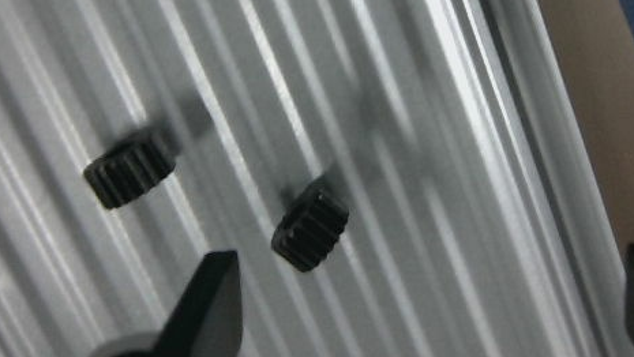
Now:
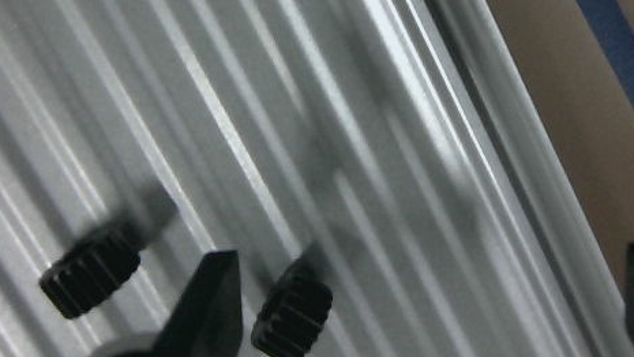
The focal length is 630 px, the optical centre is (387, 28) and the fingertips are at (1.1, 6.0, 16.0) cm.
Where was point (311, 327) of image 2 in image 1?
[328, 237]
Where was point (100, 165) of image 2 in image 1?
[144, 73]
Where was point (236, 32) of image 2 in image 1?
out of view
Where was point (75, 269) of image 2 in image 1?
[120, 163]
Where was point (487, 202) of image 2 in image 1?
[507, 164]
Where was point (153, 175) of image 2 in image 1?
[193, 86]
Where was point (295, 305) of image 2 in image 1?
[316, 216]
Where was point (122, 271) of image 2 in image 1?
[160, 170]
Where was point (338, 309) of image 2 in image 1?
[351, 227]
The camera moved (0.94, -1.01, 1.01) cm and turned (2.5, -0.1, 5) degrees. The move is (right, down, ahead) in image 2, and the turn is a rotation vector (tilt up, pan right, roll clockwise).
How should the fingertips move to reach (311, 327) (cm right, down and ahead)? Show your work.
Same point in image 1: (328, 237)
Lens distortion: small
With the camera's turn undone = (328, 237) rotated by (-2.5, 0.1, -5) degrees = (348, 272)
Shift in y = 272 - 327 = -55 px
Pixels from centre = 272 - 28 = 244 px
Depth = (focal length * move down - pixels from centre * move ahead) / shift = (630 * (-1.01) - 244 * 1.01) / (-55) = (-636.3 - 246.44) / (-55) = -882.74 / (-55) = 16.0 cm
Right of the camera = (x - centre x) * depth / focal length = (311 - 387) * 16.0 / 630 = -1.9 cm
Down from the camera = (y - centre y) * depth / focal length = (327 - 28) * 16.0 / 630 = 7.6 cm
From the fingertips = (right, down, depth) - fingertips = (-1.9, 7.6, 16.0) - (1.1, 6.0, 16.0) = (-3.0, 1.6, 0.0) cm
Between the fingers? maybe
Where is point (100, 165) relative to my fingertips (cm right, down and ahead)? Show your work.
Same point in image 1: (144, 73)
Lens distortion: small
With the camera's turn undone = (144, 73) rotated by (-2.5, 0.1, -5) degrees = (150, 122)
Shift in x = 150 - 100 = 50 px
Pixels from centre = 150 - 387 = -237 px
Depth = (focal length * move right - pixels from centre * move ahead) / shift = (630 * 0.94 - (-237) * 1.01) / 50 = (592.2 - (-239.37)) / 50 = 831.57 / 50 = 16.6 cm
Right of the camera = (x - centre x) * depth / focal length = (100 - 387) * 16.6 / 630 = -7.6 cm
Down from the camera = (y - centre y) * depth / focal length = (165 - 28) * 16.6 / 630 = 3.6 cm
From the fingertips = (right, down, depth) - fingertips = (-7.6, 3.6, 16.6) - (1.1, 6.0, 16.0) = (-8.7, -2.4, 0.6) cm
Between the fingers? no
